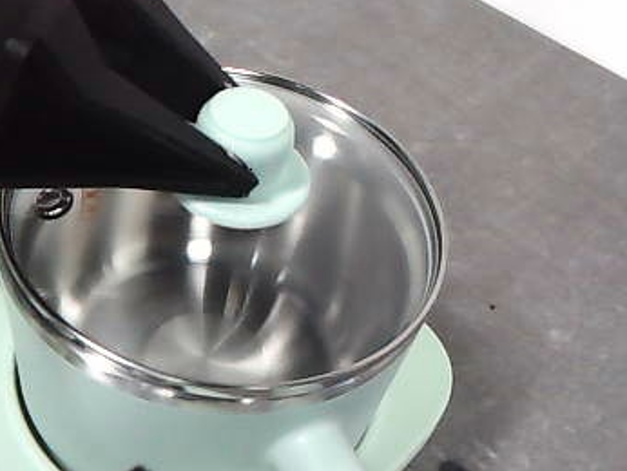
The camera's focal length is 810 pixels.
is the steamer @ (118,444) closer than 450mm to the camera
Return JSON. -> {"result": true}
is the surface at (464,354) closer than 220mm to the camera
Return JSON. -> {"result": false}
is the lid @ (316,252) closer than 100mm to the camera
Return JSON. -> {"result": false}
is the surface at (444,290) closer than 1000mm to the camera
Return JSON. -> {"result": true}
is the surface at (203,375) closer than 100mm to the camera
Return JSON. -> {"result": false}
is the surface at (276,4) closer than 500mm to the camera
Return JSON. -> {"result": false}
